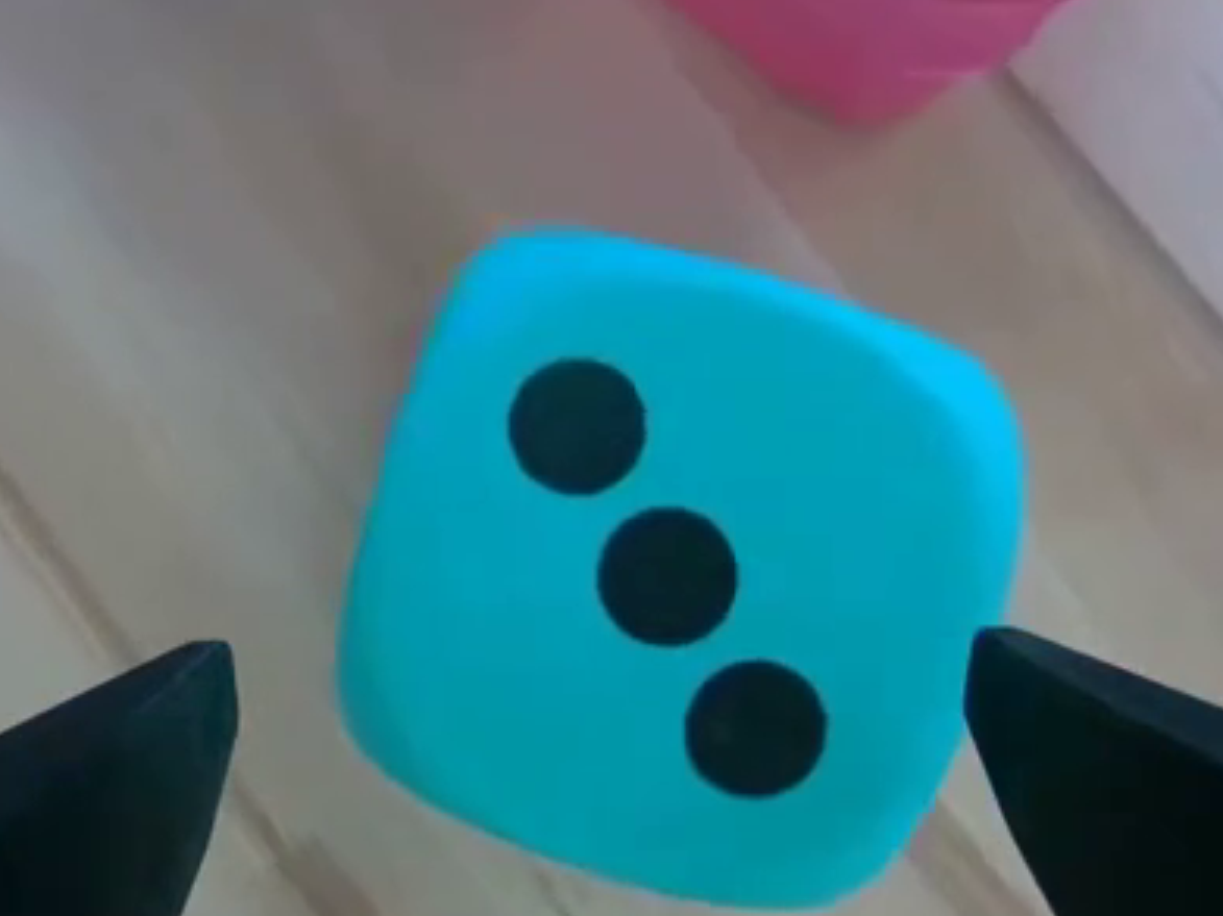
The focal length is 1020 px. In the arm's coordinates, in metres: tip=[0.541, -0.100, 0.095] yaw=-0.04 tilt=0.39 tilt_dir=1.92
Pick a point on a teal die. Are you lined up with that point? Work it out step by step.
Teal die: pixel (674, 698)
Where the gripper would land: (634, 666)
Gap right in the image ≈ 0.005 m
Gap up in the image ≈ -0.005 m
Image right, in the arm's axes = (cos(yaw), sin(yaw)) = (cos(-0.04), sin(-0.04)) = (0.999, -0.040)
Image up, in the arm's axes = (-sin(yaw), cos(yaw)) = (0.040, 0.999)
Move = gap right × image right + gap up × image up = 0.005 × (0.999, -0.040) + (-0.005) × (0.040, 0.999) = (0.005, -0.005) m
Target = tip + move = (0.541, -0.100) + (0.005, -0.005) = (0.546, -0.105) m
Length of the move = √(0.005² + (-0.005)²) = 0.007 m
Lined up (within 0.02 m)? 0.007 < 0.02, so yes
